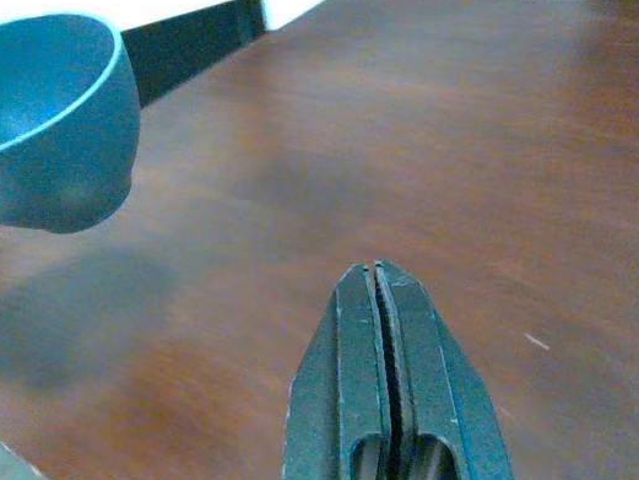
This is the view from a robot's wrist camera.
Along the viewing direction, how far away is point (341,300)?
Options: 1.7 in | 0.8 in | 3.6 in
3.6 in
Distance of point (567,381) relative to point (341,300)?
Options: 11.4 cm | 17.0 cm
17.0 cm
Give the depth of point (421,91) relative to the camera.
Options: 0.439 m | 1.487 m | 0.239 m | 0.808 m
0.439 m
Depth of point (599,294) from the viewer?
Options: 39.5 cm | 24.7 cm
24.7 cm
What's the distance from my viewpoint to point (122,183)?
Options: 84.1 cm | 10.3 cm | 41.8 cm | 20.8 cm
20.8 cm
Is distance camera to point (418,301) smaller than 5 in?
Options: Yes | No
Yes
